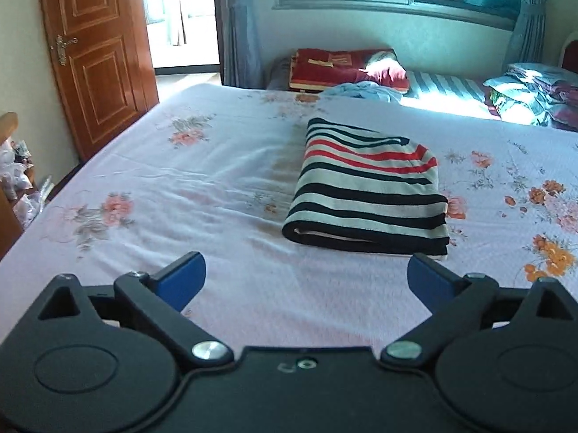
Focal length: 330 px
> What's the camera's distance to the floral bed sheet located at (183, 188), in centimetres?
51.3 centimetres.
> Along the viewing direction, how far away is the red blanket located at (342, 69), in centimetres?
170.4 centimetres.
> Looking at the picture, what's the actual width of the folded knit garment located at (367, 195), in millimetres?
210 millimetres.
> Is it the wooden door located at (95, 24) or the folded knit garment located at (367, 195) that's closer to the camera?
The folded knit garment.
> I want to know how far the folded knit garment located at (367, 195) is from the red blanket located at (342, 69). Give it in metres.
1.403 metres.
